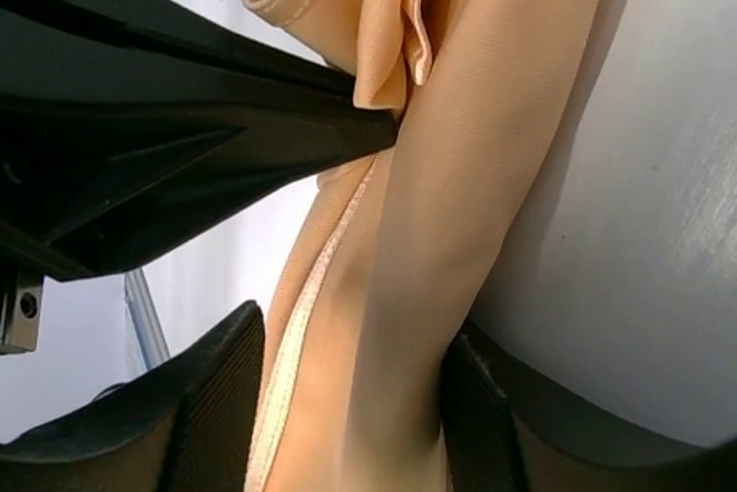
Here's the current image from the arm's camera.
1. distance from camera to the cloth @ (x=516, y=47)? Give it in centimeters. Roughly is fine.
Around 10 centimetres
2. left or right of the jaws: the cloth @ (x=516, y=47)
Right
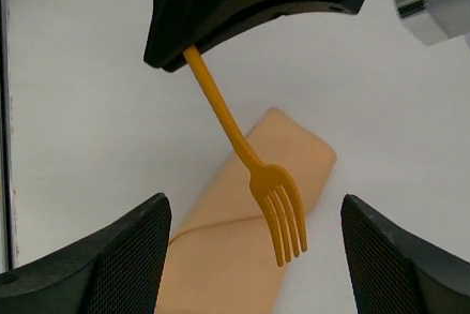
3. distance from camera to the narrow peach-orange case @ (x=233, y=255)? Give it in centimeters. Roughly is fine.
Around 38 centimetres
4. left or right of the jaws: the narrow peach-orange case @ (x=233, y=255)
Left
